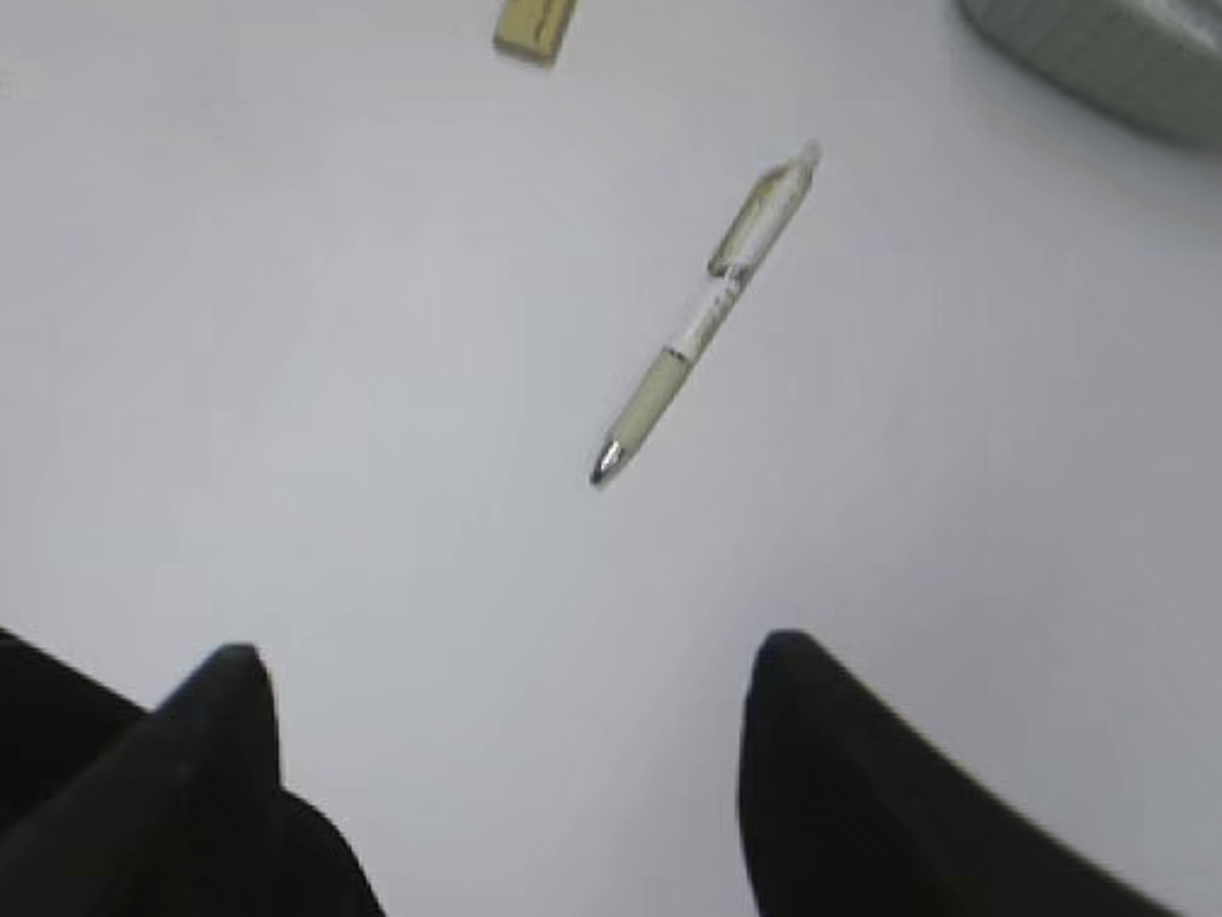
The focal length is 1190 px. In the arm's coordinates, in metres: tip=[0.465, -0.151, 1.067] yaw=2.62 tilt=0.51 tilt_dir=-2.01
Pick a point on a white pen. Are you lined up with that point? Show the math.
White pen: at (711, 306)
Spot straight below the gripper: (537, 625)
Gap right in the image ~ 0.060 m
Gap up in the image ~ 0.108 m
Image right, in the arm's axes = (cos(yaw), sin(yaw)) = (cos(2.62), sin(2.62)) = (-0.867, 0.498)
Image up, in the arm's axes = (-sin(yaw), cos(yaw)) = (-0.498, -0.867)
Move = gap right * image right + gap up * image up = 0.060 * (-0.867, 0.498) + 0.108 * (-0.498, -0.867) = (-0.106, -0.064) m
Target = tip + move = (0.465, -0.151) + (-0.106, -0.064) = (0.359, -0.215) m
Distance to move = sqrt((-0.106)**2 + (-0.064)**2) = 0.124 m
Lined up (within 0.02 m)? 0.124 >= 0.02, so no
